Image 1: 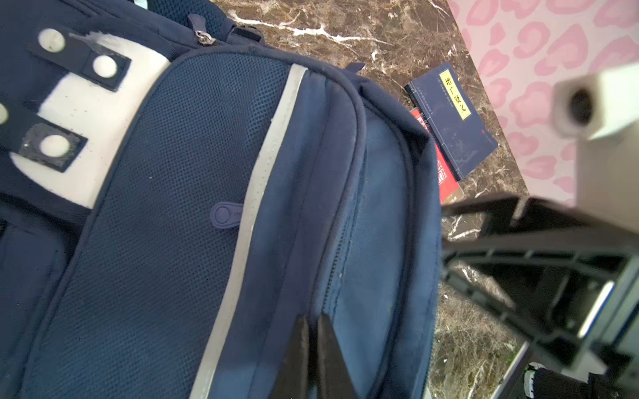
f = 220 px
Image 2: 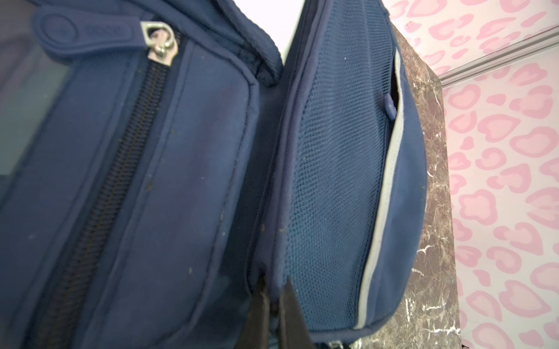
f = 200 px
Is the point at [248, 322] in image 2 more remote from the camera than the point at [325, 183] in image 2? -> no
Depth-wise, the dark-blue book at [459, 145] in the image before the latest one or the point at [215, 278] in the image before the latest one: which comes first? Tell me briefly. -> The closer one is the point at [215, 278] in the image before the latest one.
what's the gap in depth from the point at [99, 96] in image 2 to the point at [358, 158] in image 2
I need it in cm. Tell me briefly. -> The point at [358, 158] in image 2 is 6.3 centimetres farther back.
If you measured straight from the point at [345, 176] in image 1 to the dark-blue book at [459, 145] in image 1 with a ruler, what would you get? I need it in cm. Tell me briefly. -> ~41.6 centimetres
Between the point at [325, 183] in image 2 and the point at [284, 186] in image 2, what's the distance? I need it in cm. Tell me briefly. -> Roughly 3.3 centimetres in a straight line.
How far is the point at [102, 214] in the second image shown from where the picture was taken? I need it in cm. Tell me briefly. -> Maybe 7.0 centimetres.
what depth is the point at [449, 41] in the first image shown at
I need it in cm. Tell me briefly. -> Maybe 48.7 centimetres.
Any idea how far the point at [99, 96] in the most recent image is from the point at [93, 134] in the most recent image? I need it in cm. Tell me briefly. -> Looks like 1.4 centimetres.
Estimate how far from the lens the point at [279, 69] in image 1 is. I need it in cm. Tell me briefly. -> About 13.1 centimetres from the camera.
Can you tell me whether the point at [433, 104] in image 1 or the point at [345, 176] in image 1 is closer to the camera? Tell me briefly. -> Looks like the point at [345, 176] in image 1.
